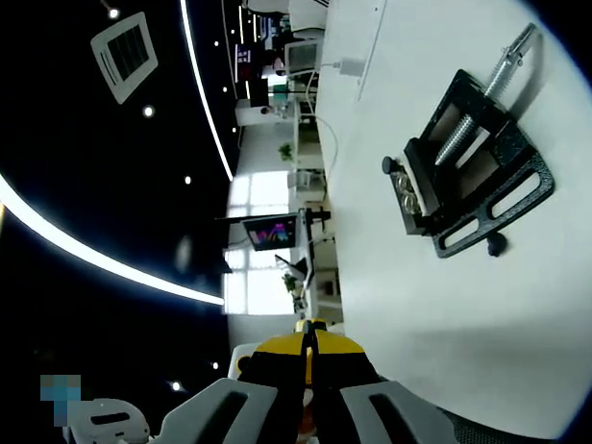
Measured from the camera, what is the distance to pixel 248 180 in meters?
4.723

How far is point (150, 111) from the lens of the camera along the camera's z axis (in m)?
2.025

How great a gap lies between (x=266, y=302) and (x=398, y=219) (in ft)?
13.925

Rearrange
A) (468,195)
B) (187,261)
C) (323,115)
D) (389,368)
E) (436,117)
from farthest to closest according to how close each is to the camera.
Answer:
(187,261)
(323,115)
(389,368)
(436,117)
(468,195)

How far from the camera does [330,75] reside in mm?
625

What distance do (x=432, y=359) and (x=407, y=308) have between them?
9.2 centimetres

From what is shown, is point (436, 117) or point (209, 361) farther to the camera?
point (209, 361)

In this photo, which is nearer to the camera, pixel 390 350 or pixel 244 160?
pixel 390 350

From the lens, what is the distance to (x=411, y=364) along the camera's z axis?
20.2 centimetres

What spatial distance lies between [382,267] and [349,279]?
0.732ft

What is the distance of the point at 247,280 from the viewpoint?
421.8cm

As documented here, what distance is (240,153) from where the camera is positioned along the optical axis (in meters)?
4.967

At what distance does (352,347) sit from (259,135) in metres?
5.738

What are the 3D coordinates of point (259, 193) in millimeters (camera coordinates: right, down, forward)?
(-832, -658, 4645)

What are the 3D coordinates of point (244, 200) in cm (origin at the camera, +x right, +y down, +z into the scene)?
(-117.9, -50.3, 457.4)

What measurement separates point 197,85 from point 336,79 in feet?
12.045

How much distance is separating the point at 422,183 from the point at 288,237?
2.776 feet

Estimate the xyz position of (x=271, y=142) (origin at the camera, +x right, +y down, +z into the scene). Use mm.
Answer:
(-657, -2111, 5117)

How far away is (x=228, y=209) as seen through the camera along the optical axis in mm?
4487

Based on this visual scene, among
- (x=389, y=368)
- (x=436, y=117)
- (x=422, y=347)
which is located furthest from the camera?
(x=389, y=368)

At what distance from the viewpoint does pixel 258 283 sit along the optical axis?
421.9 centimetres

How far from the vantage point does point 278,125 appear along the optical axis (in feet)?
17.398

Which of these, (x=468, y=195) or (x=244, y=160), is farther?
(x=244, y=160)
